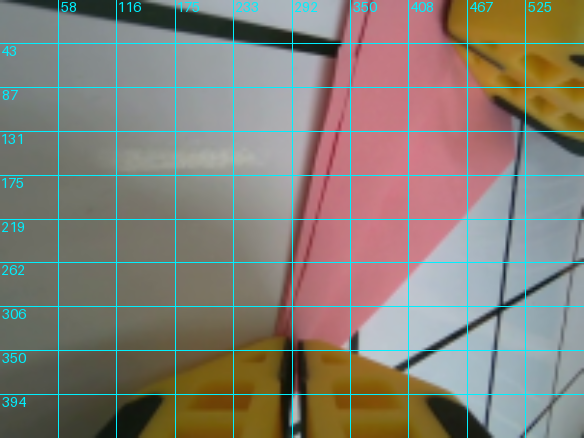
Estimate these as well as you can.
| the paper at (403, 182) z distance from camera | 112 mm |
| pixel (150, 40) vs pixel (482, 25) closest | pixel (150, 40) |
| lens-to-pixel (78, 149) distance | 60 mm |
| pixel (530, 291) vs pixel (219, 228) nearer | pixel (219, 228) |
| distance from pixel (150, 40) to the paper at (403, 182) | 78 mm |
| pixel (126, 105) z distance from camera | 63 mm |
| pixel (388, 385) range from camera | 69 mm |
